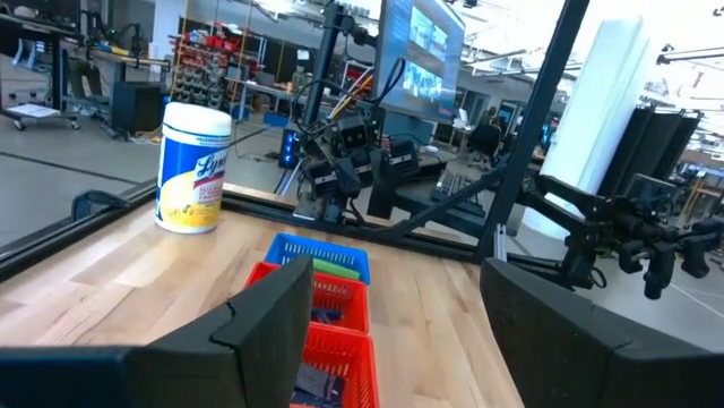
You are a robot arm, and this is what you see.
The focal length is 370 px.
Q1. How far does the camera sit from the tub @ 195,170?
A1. 57.4 cm

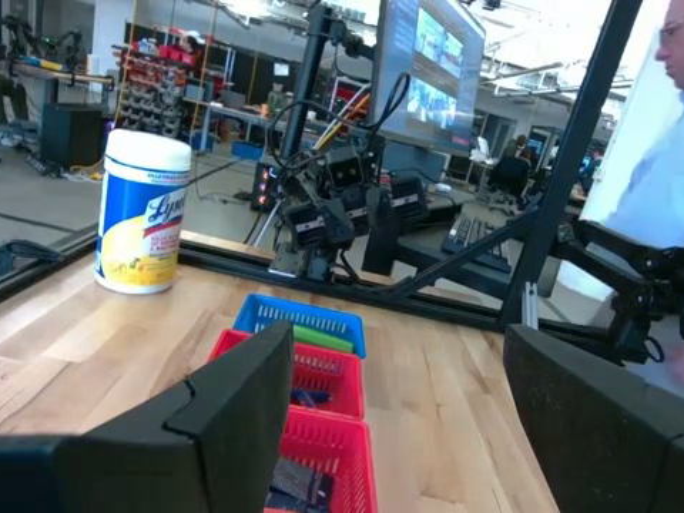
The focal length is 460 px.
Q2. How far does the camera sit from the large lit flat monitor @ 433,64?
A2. 103.8 cm

